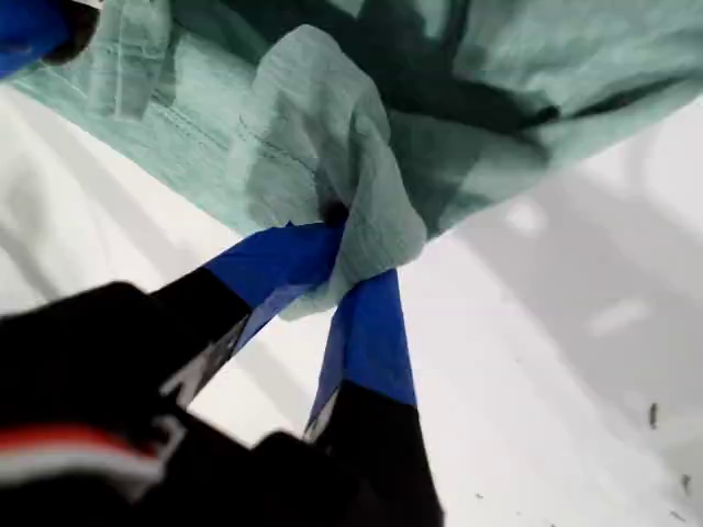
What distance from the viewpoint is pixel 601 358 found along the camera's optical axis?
20.9cm

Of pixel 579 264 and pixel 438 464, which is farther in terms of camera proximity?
pixel 438 464

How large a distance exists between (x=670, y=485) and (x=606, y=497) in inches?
1.05

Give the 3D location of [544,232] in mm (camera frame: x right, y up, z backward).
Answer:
(74, 12, -203)

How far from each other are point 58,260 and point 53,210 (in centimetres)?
4.4

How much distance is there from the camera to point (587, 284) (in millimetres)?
202

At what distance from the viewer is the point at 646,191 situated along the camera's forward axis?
0.179m

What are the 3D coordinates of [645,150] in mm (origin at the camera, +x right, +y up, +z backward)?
(96, 36, -174)

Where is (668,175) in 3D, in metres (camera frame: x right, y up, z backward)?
(0.102, 0.028, -0.174)

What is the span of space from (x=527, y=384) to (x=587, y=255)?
65mm

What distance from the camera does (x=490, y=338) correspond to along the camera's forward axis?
0.233m

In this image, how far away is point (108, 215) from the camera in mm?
350

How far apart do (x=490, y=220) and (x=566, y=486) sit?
0.125 m

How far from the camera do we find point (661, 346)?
7.69 inches

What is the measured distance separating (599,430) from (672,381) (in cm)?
3.8

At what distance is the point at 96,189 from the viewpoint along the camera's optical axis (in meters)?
0.345

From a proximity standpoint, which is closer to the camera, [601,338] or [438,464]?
[601,338]

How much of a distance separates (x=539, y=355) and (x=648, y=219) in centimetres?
7.0

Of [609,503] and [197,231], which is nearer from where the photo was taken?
[609,503]

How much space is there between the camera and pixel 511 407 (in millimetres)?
240

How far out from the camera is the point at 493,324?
0.229m
